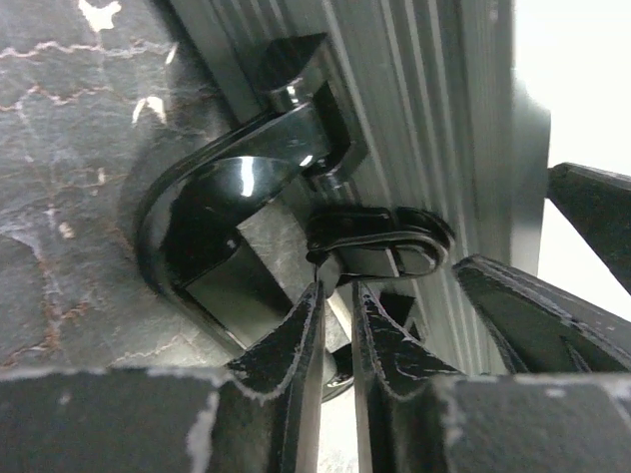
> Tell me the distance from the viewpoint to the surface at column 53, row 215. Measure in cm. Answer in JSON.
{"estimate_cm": 9.9}
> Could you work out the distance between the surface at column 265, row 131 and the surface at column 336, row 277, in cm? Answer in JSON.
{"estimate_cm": 7.5}
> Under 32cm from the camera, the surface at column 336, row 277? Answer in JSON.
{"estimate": true}
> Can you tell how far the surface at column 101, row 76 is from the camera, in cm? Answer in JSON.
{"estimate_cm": 10.7}
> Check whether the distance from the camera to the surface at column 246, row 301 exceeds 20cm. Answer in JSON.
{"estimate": false}
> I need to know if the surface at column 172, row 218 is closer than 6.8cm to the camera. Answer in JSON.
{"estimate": false}
